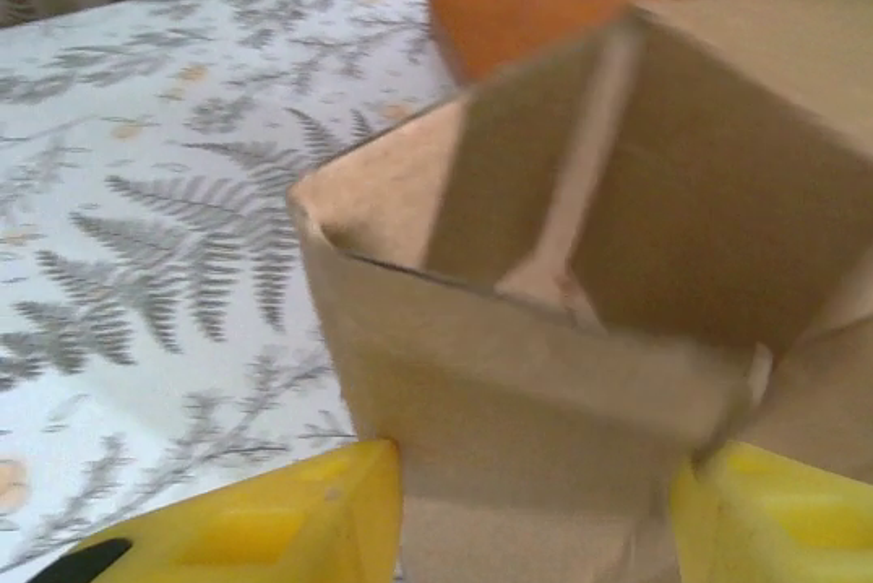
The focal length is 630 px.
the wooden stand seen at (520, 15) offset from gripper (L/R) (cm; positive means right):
-0.5
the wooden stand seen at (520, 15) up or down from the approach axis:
up
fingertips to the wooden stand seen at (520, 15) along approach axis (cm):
24.2
